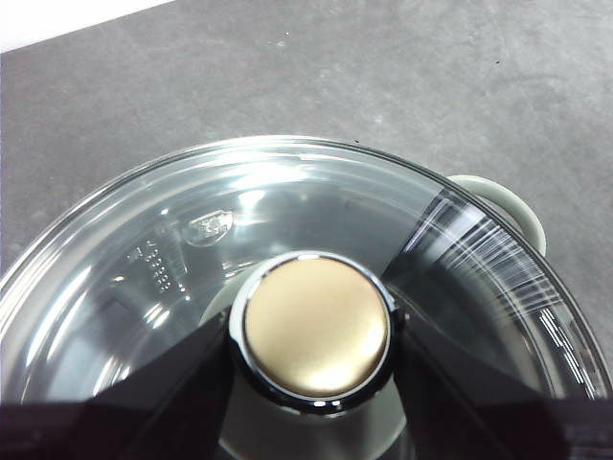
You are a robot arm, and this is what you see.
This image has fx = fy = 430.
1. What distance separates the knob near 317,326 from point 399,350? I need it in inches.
0.9 inches
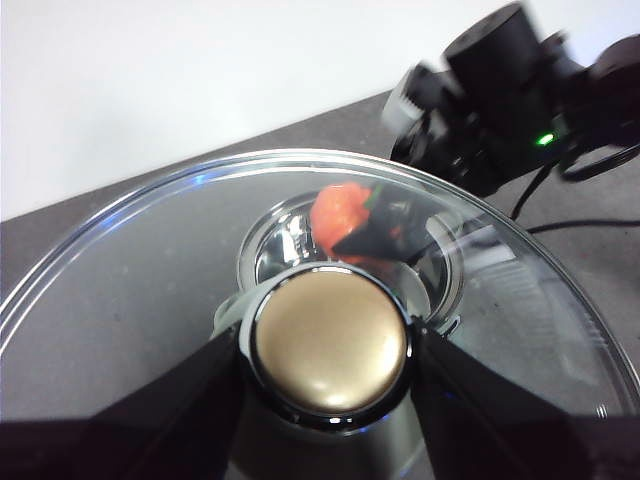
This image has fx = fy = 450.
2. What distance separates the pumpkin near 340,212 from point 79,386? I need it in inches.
5.2 inches
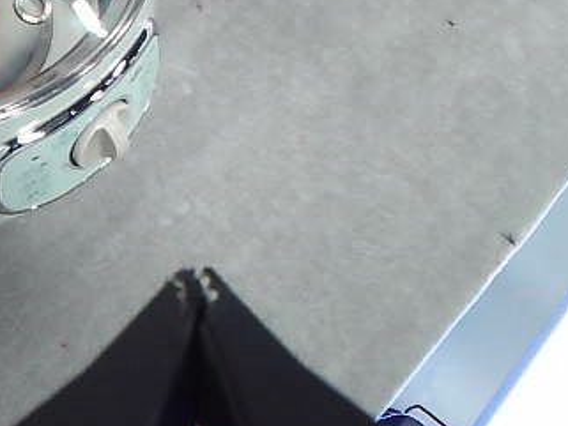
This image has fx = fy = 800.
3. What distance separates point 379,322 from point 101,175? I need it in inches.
7.2 inches
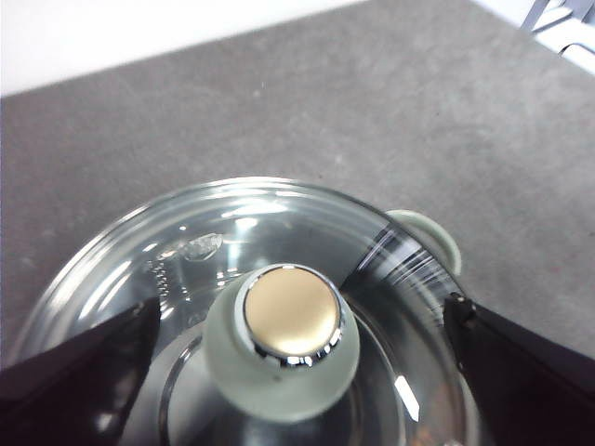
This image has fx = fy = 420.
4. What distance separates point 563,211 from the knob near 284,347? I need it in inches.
18.9 inches
